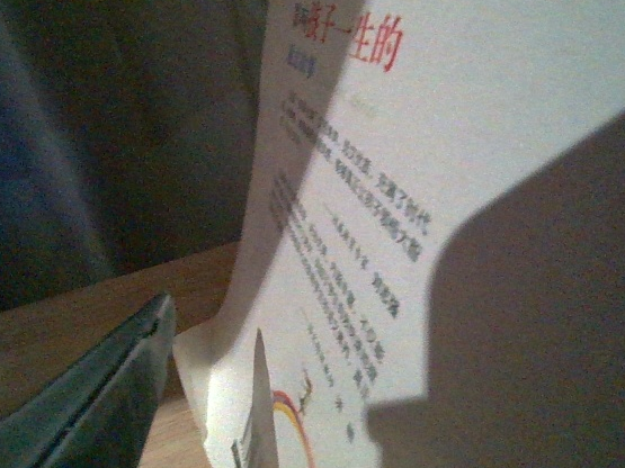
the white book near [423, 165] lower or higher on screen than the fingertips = higher
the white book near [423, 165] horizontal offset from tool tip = right: 1.3 cm
